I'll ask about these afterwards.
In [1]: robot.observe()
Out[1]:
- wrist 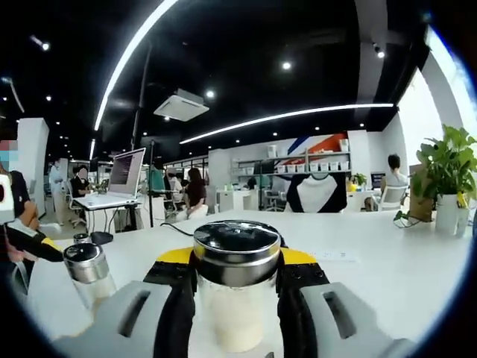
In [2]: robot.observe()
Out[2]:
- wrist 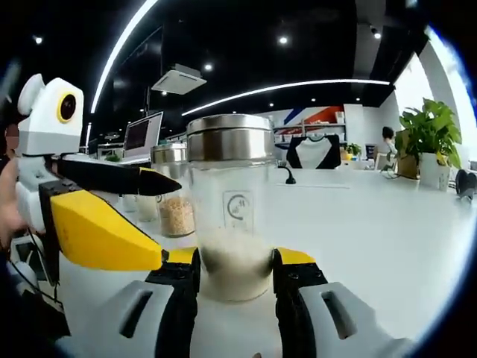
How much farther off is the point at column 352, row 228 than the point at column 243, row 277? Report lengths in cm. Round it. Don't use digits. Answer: Eight centimetres
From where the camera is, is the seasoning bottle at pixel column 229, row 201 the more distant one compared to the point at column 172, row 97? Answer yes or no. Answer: No
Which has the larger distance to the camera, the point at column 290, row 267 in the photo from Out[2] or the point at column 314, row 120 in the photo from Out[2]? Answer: The point at column 314, row 120 in the photo from Out[2]
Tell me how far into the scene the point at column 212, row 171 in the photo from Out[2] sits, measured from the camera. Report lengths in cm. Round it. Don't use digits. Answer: Eight centimetres
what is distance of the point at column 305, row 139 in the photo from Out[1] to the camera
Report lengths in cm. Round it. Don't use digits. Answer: Four hundred eighty-six centimetres
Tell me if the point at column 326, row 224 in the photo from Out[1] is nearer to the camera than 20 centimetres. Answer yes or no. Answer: No
